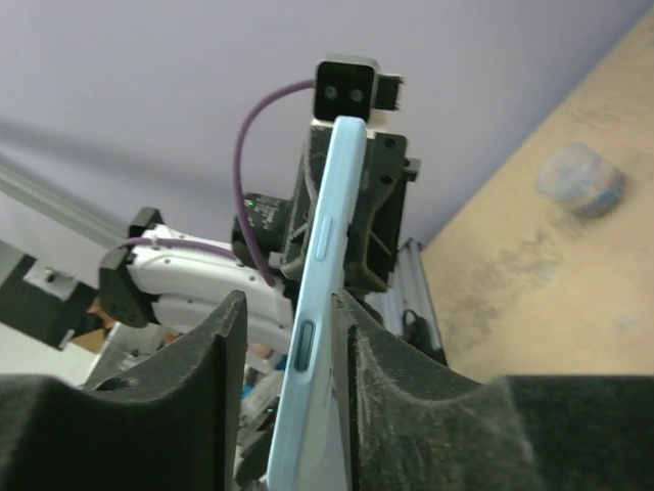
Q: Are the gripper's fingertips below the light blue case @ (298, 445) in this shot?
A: no
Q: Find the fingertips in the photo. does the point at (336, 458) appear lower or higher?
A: lower
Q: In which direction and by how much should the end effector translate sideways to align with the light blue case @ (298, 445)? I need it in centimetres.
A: right: 0.3 cm
